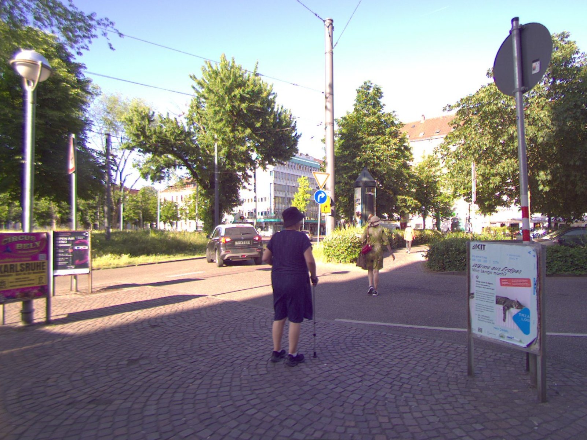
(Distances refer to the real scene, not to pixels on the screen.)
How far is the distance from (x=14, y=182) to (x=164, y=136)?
47.7 feet

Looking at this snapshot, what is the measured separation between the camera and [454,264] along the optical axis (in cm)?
1096

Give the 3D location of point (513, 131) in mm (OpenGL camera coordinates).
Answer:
(1980, 769, -3116)

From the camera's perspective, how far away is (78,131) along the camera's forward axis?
2659 cm

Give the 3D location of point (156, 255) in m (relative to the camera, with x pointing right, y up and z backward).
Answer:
(-6.73, -1.69, -18.37)

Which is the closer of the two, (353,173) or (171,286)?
(171,286)

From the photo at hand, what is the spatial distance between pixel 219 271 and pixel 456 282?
262 inches

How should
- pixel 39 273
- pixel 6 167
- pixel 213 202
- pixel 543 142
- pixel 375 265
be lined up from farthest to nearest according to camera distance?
1. pixel 213 202
2. pixel 6 167
3. pixel 543 142
4. pixel 375 265
5. pixel 39 273

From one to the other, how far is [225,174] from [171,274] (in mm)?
30594

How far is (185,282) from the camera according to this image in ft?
29.5

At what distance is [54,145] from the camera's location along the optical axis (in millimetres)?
25601

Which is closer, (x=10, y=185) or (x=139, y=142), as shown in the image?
(x=10, y=185)

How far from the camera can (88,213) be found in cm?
7552

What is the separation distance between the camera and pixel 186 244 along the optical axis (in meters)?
25.2

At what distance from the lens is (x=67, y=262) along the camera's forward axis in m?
7.71

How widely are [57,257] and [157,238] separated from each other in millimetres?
16549

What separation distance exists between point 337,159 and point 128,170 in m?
46.2

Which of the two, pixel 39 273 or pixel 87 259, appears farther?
pixel 87 259

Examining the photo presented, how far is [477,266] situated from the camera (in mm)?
3251

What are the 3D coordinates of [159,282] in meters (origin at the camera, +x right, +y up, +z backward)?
(-3.30, -1.50, -9.19)

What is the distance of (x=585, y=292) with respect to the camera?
7353mm

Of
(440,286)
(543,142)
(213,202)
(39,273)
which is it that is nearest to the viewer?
(39,273)

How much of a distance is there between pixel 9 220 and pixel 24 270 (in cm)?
9088
